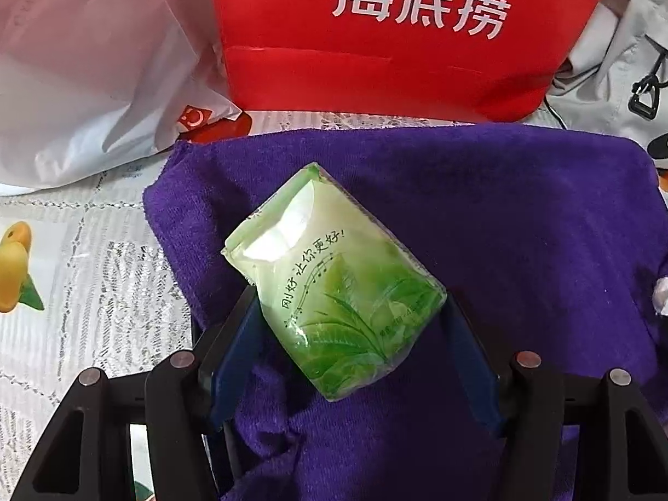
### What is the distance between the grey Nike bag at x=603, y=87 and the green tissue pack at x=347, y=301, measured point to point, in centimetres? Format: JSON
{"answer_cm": 26.6}

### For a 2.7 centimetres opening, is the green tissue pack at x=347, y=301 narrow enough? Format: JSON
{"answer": false}

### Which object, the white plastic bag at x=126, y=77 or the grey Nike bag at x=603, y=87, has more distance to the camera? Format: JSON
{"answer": "grey Nike bag"}

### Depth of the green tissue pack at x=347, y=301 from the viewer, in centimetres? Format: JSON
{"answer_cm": 10.2}

